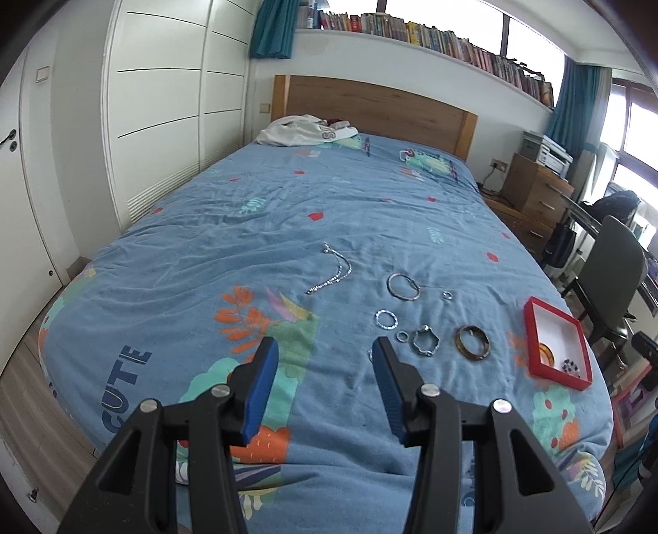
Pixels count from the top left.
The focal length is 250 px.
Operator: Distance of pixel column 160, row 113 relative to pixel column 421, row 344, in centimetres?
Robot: 136.3 centimetres
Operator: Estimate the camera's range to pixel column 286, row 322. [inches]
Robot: 15.2 inches
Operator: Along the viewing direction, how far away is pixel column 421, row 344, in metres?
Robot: 0.386 metres
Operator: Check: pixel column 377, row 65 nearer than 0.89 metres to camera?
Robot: No
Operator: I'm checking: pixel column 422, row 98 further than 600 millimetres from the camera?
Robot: Yes
